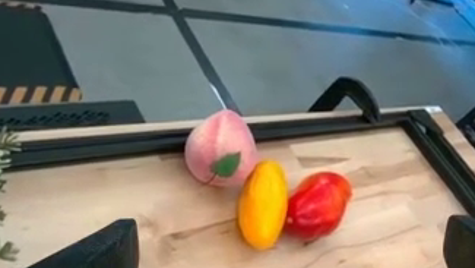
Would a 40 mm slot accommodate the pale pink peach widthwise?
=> no
